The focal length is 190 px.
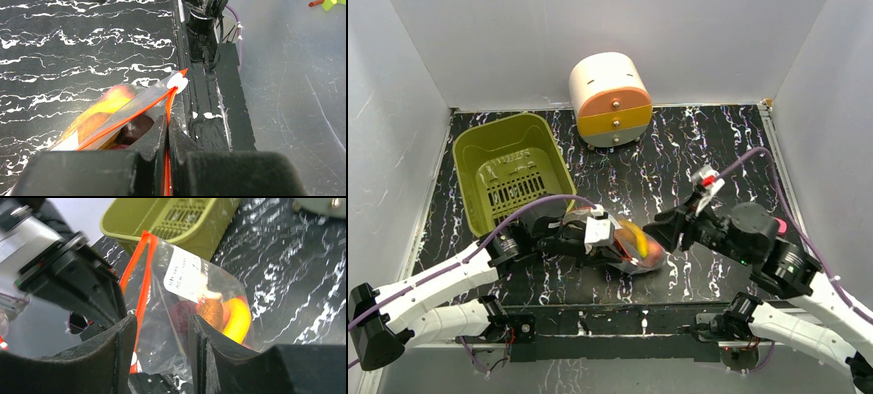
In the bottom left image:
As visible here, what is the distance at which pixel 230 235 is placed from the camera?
52.6 centimetres

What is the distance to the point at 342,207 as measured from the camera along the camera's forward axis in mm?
400

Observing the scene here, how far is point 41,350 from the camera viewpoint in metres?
0.579

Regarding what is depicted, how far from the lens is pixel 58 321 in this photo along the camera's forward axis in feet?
2.001

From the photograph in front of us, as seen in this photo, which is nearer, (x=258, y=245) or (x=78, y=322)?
(x=258, y=245)

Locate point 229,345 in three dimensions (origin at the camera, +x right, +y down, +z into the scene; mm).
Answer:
(25, 22, 85)

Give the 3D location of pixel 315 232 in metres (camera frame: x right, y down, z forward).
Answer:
(0.331, -0.146, 0.444)

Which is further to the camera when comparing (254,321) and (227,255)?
(227,255)

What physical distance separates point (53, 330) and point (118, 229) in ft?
1.233

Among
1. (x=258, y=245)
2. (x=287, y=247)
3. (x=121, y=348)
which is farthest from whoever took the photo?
(x=258, y=245)

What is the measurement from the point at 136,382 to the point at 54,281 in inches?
12.99

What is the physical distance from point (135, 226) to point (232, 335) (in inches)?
17.00

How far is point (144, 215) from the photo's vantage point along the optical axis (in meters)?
0.588

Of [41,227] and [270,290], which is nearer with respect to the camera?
[41,227]

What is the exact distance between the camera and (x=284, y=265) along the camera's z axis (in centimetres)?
43.5

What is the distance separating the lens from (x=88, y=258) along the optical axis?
20.8 cm

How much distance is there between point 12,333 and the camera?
664 mm

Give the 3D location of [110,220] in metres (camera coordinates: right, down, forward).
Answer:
(-0.161, -0.194, 0.491)

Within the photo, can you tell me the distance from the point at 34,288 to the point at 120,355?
0.124 m

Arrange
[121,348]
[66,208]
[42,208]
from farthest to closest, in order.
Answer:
[66,208] > [42,208] > [121,348]

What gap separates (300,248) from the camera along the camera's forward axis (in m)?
0.439

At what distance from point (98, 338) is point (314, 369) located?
0.297 ft

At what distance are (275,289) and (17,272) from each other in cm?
43.7
